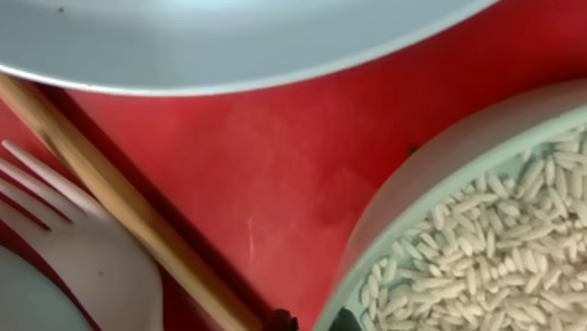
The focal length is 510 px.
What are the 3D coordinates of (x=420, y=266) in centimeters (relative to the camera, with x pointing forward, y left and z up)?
(10.1, -2.6, -2.0)

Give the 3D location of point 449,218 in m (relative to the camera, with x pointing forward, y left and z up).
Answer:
(0.098, -0.030, -0.010)

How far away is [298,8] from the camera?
0.279ft

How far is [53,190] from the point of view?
11.5 cm

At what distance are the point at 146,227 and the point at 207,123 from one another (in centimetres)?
2.8

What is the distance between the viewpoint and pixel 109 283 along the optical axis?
0.120 m

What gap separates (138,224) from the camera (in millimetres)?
113

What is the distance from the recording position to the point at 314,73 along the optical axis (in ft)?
0.254

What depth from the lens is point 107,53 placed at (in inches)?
3.52

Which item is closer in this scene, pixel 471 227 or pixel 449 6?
pixel 449 6

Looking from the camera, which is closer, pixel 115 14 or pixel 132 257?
pixel 115 14

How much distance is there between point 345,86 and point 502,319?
0.187 ft

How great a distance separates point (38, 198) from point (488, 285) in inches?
3.96

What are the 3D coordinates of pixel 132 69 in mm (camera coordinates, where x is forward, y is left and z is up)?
(87, 28, 17)

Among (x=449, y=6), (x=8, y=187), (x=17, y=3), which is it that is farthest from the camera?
(x=8, y=187)

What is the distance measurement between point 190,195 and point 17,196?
4.0 centimetres

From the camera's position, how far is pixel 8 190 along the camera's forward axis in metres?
0.117

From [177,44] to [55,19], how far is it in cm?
2.6

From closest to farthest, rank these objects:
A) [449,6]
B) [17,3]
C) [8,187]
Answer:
[449,6], [17,3], [8,187]

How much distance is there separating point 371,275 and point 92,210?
63 millimetres

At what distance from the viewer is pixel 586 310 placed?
0.100m

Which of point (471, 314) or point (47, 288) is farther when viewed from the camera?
point (47, 288)

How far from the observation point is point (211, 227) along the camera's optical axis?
115 mm
